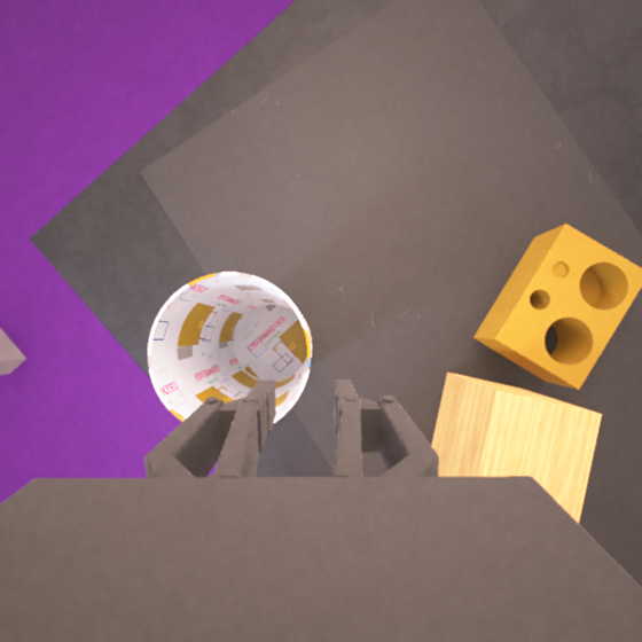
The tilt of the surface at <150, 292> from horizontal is 0°.
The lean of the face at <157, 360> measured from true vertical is 3°.
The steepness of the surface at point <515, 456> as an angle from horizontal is 0°.
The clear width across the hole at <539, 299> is 18 mm.
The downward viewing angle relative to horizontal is 88°.
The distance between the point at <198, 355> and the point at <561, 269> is 324 mm.
